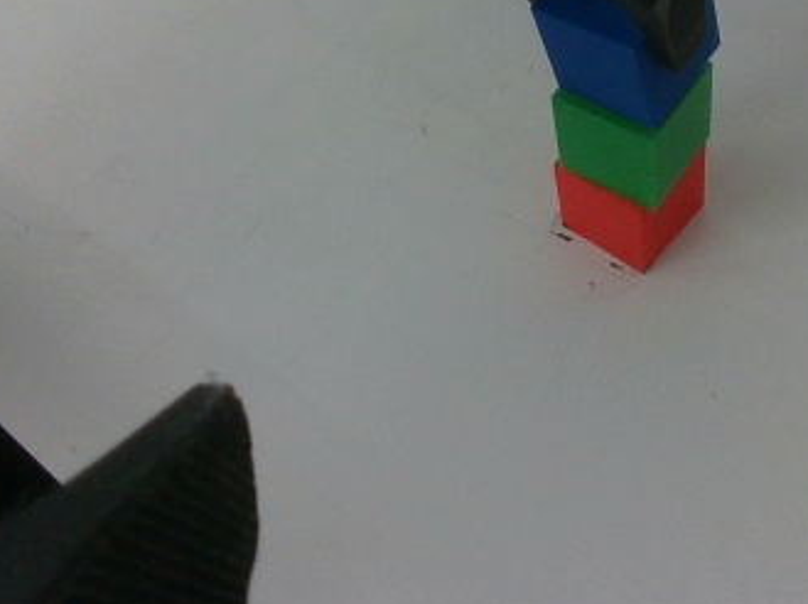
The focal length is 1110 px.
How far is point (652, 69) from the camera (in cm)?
41.8
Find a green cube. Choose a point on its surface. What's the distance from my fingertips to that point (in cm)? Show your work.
Where the fingertips would meet: at (590, 471), depth ≈ 11.9 cm
Green cube: at (622, 153), depth ≈ 46.2 cm
Forward = object depth - fingertip depth = 46.2 - 11.9 = 34.3 cm
Right of the fingertips ≈ 3.2 cm
Down from the fingertips ≈ -4.1 cm
Distance = √(forward² + right² + down²) = √(34.3² + 3.2² + (-4.1)²) = 34.7 cm
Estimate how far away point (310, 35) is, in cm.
63.3
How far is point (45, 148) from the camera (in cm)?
60.6
